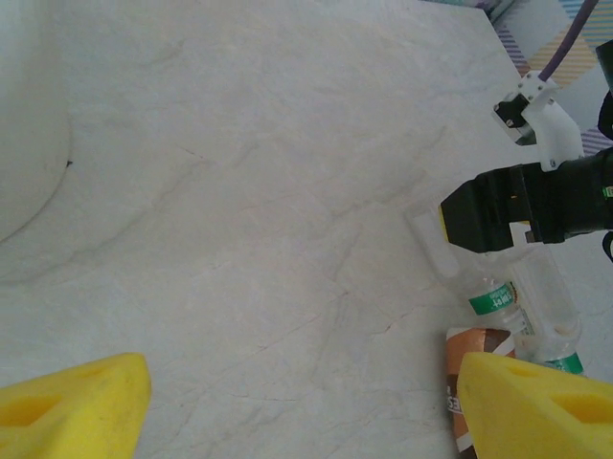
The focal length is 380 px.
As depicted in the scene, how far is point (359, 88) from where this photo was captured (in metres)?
0.480

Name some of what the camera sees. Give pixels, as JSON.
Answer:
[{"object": "clear bottle", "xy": [498, 296]}]

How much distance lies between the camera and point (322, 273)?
361 mm

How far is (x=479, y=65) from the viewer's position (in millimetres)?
610

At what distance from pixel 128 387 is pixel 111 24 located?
16.24 inches

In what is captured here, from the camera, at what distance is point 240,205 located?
356mm

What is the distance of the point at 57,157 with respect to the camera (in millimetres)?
276

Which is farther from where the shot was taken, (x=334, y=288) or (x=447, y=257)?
(x=447, y=257)

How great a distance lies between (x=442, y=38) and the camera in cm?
59.8

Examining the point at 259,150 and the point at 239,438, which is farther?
the point at 259,150

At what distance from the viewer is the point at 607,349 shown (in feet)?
1.547

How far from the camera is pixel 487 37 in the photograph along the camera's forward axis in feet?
2.144

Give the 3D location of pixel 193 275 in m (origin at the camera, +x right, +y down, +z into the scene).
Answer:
(-0.090, 0.038, 0.315)

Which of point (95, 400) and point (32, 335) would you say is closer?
point (95, 400)

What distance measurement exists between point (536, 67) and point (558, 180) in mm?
553

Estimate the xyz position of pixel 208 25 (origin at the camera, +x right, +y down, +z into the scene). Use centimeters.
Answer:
(-10.5, -23.4, 42.5)

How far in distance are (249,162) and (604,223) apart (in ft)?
0.971

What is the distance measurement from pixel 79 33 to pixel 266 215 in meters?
0.253
